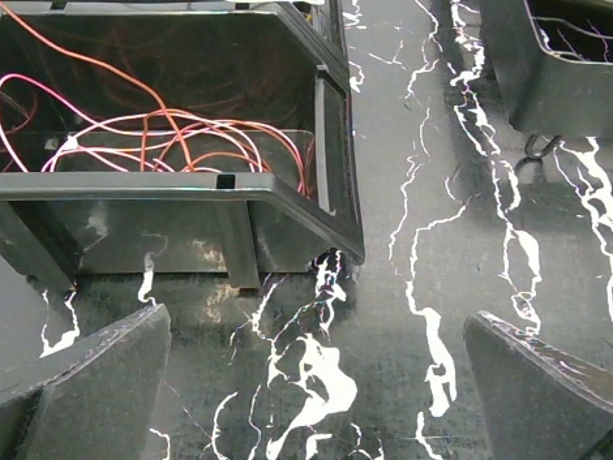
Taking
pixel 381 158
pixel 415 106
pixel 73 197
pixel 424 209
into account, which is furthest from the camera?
pixel 415 106

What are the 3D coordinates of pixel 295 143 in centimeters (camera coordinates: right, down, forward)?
(-0.6, -5.1, 30.6)

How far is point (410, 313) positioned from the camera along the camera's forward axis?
0.245m

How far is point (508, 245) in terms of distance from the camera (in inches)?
10.52

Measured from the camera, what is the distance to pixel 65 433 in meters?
0.087

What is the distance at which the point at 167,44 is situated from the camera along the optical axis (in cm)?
26.8

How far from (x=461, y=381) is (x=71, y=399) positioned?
18.1cm

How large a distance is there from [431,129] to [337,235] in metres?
0.135

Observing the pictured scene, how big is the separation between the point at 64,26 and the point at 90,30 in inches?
0.47

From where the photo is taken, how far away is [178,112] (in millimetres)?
302

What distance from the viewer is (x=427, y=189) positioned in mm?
290

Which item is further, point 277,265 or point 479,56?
point 479,56

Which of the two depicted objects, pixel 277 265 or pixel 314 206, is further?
pixel 277 265

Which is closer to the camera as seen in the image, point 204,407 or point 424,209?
point 204,407

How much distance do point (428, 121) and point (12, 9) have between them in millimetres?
231

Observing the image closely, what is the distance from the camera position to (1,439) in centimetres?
6.9

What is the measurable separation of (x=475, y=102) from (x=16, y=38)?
0.861ft

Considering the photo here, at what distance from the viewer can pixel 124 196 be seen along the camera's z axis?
192mm

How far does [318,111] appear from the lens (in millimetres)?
263

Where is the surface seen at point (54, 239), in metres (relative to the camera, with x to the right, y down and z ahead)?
(-0.109, 0.004, 0.224)

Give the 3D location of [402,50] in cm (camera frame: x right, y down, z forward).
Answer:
(6.8, -12.6, 36.2)

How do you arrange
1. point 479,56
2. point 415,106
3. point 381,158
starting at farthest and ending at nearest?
point 479,56 → point 415,106 → point 381,158

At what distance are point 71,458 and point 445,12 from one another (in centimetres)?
39.2
